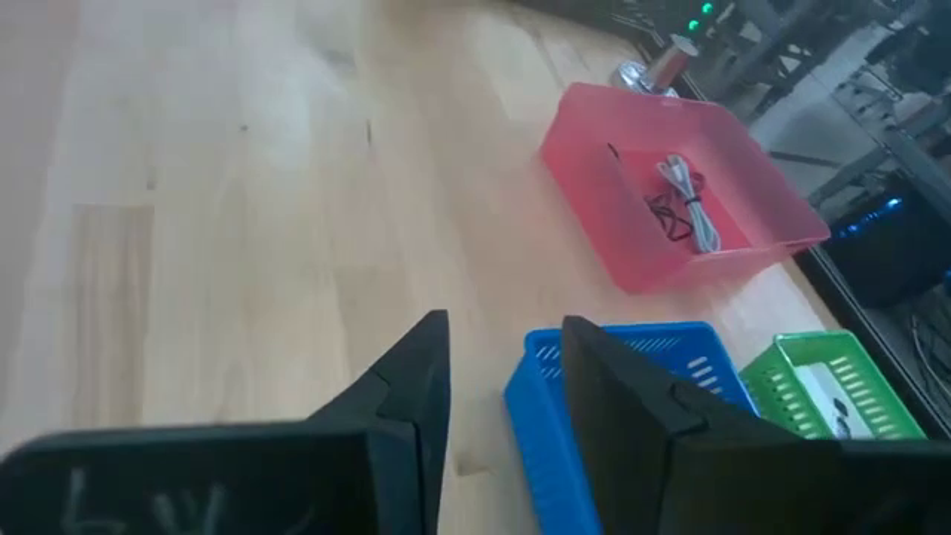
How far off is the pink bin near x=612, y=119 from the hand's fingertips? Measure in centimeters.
around 42.0 cm
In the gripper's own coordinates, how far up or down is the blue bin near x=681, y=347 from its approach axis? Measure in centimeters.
down: 11.0 cm
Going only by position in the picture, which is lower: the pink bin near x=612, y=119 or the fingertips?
the fingertips
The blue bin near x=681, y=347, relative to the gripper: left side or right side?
right
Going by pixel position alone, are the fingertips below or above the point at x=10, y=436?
above
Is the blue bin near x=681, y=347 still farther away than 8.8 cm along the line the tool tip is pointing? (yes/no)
yes
